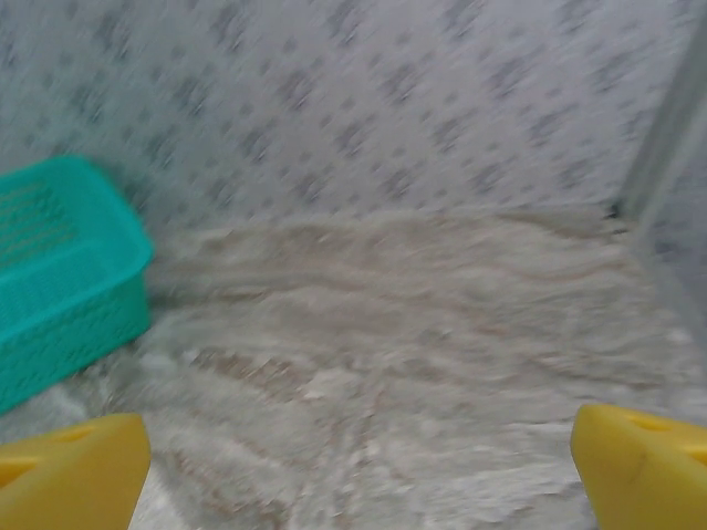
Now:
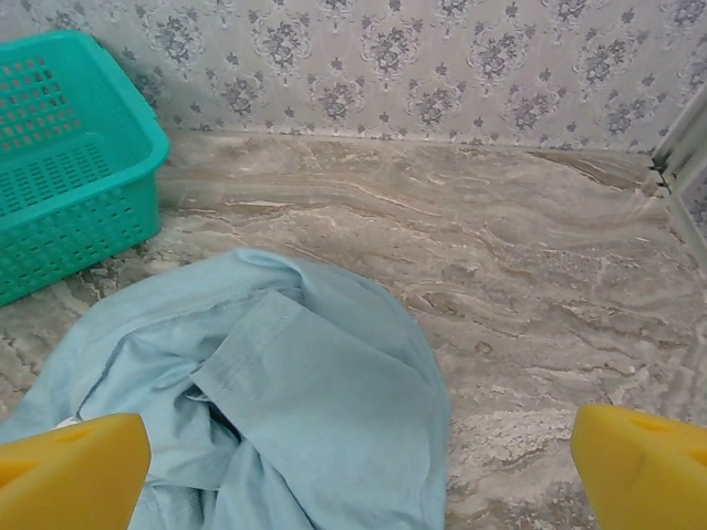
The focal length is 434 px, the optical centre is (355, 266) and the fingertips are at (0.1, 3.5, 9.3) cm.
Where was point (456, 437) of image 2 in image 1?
[443, 503]
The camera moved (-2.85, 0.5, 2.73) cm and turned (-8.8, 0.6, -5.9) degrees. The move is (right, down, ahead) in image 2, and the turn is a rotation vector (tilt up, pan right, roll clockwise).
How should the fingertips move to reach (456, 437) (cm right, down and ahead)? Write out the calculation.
In image 1: (443, 503)
Lens distortion: small
With the camera's turn undone = (443, 503) rotated by (8.8, -0.6, 5.9) degrees = (413, 429)
Disparity in x = 413 - 456 = -43 px
Pixels from centre = 413 - 355 = 58 px
Depth = (focal length · move right - pixels from centre · move ahead) / disparity = (434 · (-2.85) - 58 · 2.73) / (-43) = (-1236.9 - 158.34) / (-43) = -1395.24 / (-43) = 32.4 cm
Right of the camera ≈ 7.6 cm
Down from the camera ≈ 12.9 cm
Offset = (right, down, depth) - fingertips = (7.6, 12.9, 32.4) - (0.1, 3.5, 9.3) = (7.5, 9.4, 23.1) cm
Between the fingers? no
